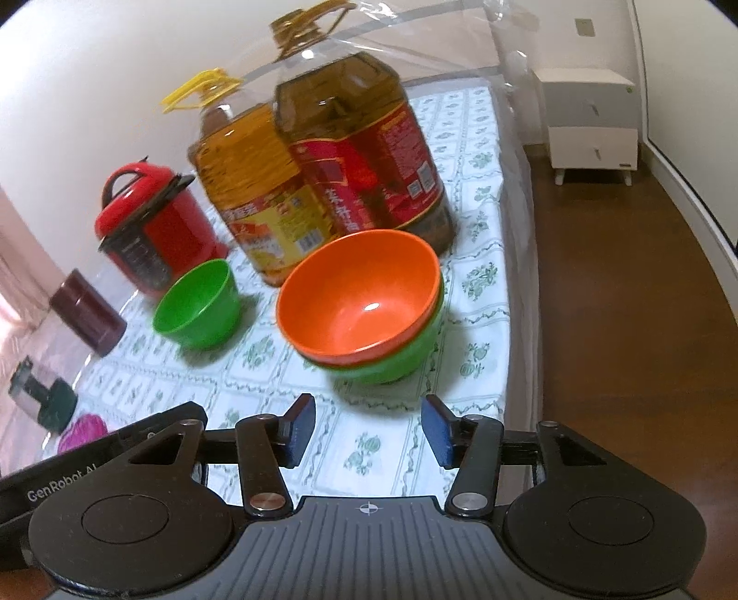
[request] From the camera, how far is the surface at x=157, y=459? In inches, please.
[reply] About 2.8 inches.
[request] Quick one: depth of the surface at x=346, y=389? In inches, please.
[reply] About 13.5 inches.
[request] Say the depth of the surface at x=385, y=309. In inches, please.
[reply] About 14.3 inches.
